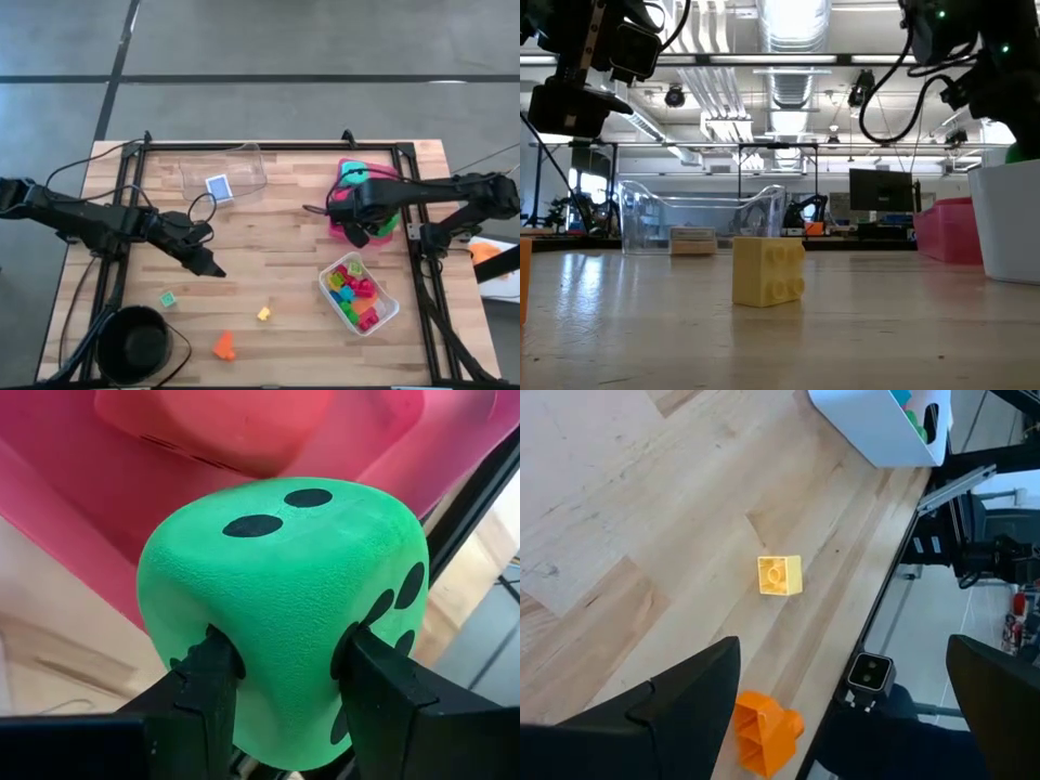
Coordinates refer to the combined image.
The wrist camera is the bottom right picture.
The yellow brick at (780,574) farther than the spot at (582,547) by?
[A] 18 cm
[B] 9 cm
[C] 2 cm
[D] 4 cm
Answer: [B]
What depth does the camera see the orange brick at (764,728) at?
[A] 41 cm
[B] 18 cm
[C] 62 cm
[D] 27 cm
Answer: [D]
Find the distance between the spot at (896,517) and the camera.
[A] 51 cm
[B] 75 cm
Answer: [A]
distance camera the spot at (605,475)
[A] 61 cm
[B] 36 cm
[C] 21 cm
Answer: [C]
